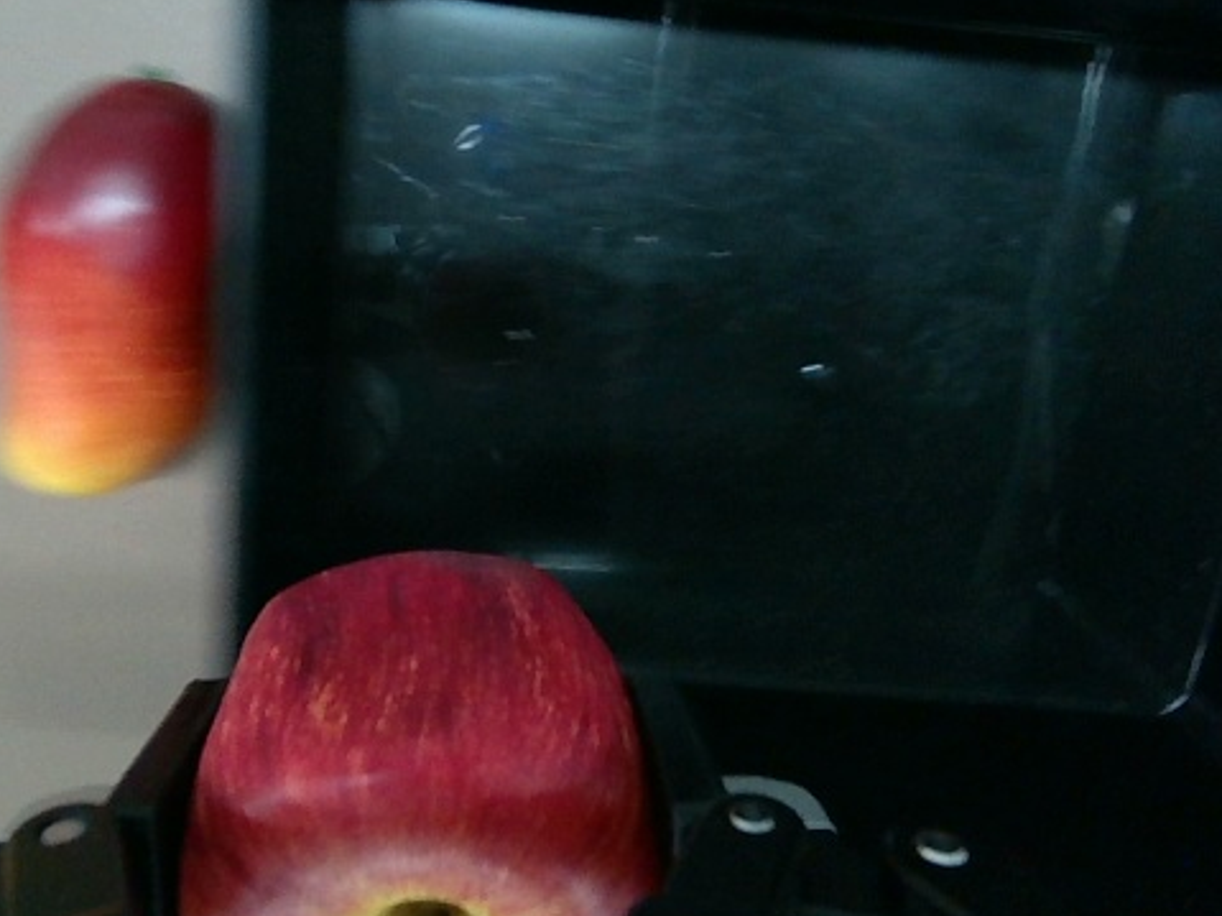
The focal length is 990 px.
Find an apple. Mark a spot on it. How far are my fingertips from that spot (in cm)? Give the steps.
Where the fingertips would meet: at (435, 721), depth ≈ 16.4 cm
Apple: at (419, 748), depth ≈ 11.6 cm
Ahead = object depth − fingertip depth = 11.6 − 16.4 = -4.8 cm
Right of the fingertips ≈ 0.1 cm
Down from the fingertips ≈ -1.5 cm
Straight-line distance = √(ahead² + right² + down²) = √((-4.8)² + 0.1² + (-1.5)²) = 5.0 cm
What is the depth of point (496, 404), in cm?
31.4
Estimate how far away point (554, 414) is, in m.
0.315
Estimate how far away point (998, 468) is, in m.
0.320
